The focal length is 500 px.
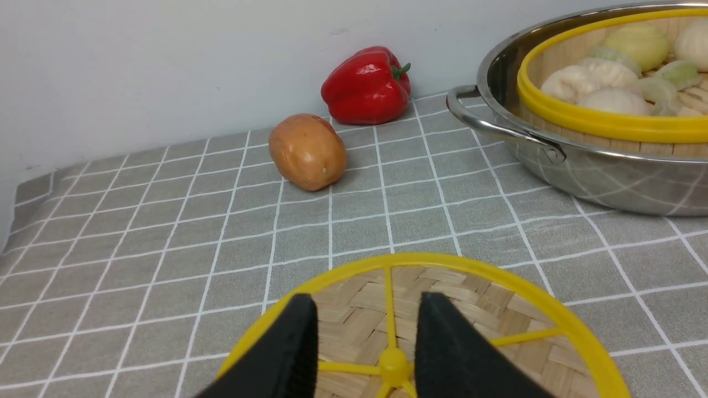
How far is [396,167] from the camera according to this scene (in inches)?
16.71

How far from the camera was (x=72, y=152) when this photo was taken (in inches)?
20.80

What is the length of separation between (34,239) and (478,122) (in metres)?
0.37

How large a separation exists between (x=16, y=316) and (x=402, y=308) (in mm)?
273

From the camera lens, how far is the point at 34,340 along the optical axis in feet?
1.08

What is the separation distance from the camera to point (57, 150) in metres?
0.53

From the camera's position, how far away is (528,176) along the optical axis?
385mm

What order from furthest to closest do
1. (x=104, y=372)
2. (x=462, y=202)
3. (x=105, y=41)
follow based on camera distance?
(x=105, y=41), (x=462, y=202), (x=104, y=372)

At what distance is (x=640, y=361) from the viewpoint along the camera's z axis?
0.826 ft

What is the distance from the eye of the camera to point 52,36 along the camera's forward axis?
1.503ft

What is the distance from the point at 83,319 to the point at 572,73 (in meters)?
0.40

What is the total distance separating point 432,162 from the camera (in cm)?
42.2

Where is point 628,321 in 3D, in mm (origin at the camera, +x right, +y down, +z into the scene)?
(147, 63, 271)

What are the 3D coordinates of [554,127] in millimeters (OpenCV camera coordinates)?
(136, -53, 343)

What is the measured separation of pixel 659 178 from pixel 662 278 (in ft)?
0.19

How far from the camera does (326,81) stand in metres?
0.49

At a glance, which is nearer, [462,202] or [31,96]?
[462,202]

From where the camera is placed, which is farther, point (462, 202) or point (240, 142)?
point (240, 142)

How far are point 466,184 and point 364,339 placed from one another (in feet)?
0.55

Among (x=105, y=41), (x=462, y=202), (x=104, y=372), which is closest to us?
(x=104, y=372)

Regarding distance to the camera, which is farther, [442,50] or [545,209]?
[442,50]

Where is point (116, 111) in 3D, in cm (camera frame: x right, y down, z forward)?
(-24.1, -9.5, 50.7)

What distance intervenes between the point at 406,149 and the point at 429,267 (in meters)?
0.16
